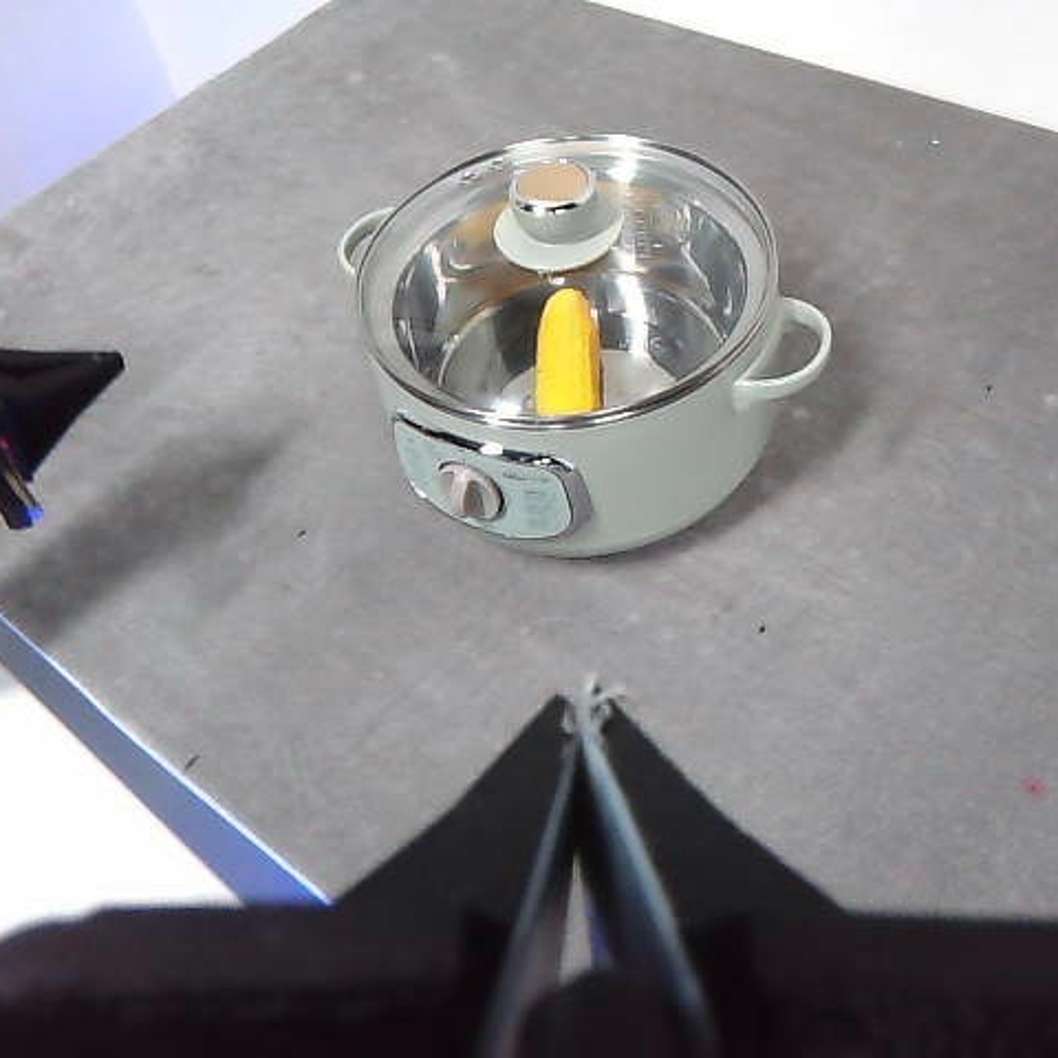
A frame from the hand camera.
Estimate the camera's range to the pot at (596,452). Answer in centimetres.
50.6 centimetres.
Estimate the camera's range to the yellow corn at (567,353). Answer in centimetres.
59.9 centimetres.
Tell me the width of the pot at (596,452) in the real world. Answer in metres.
0.227 metres.
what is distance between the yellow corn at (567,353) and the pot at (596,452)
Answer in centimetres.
11.6 centimetres.
